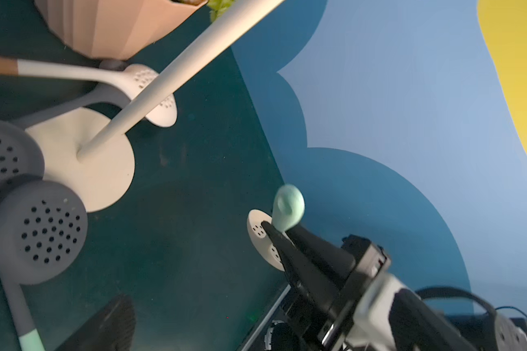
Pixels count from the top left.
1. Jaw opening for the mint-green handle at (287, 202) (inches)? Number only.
1.1
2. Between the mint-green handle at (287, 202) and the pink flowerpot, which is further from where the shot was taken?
pink flowerpot
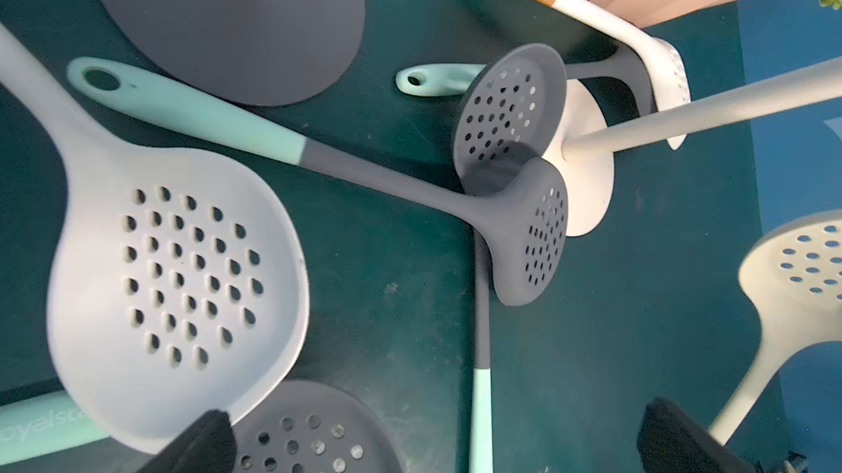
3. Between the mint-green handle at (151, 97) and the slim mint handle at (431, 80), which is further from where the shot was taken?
slim mint handle
